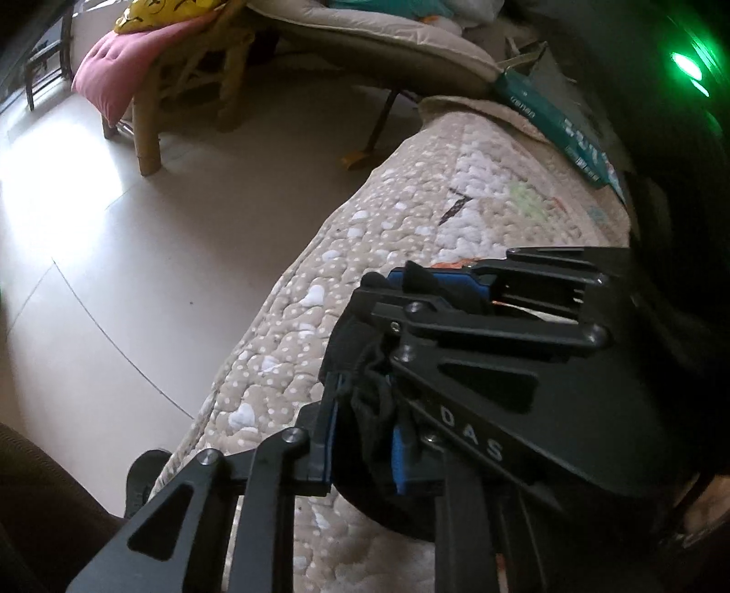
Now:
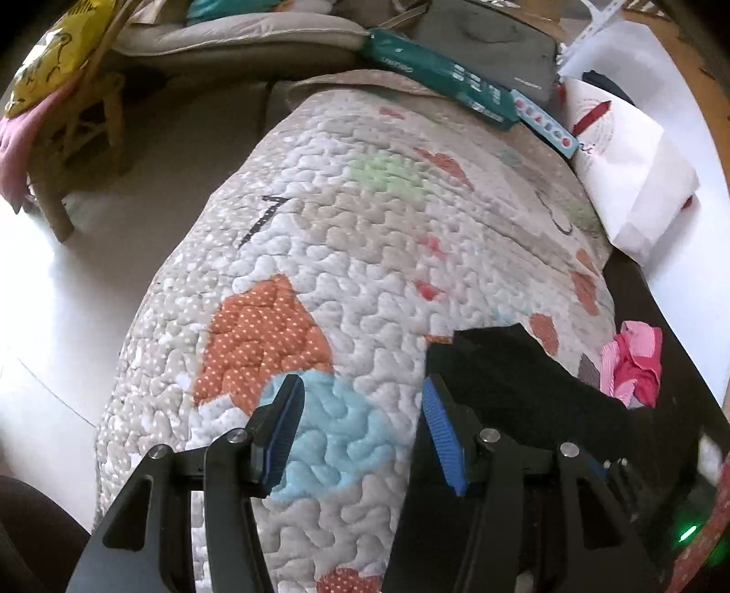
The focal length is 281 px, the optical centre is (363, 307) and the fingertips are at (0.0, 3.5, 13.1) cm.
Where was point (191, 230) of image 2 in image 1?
[366, 194]
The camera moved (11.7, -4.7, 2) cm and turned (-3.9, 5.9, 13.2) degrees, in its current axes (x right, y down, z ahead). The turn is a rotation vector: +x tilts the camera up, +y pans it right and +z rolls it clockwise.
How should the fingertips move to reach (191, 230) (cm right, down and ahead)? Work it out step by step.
Match in image 1: (366, 194)
Lens distortion: too large to triangulate
Depth by eye ≈ 22.9 cm
Right of the camera ≈ -16.7 cm
Down from the camera ≈ -7.5 cm
From the fingertips = (right, down, depth) − fingertips = (-16.7, -7.5, 22.9) − (0.0, 3.5, 13.1) = (-16.7, -11.0, 9.8) cm
Would the fingertips close on that exact spot? no
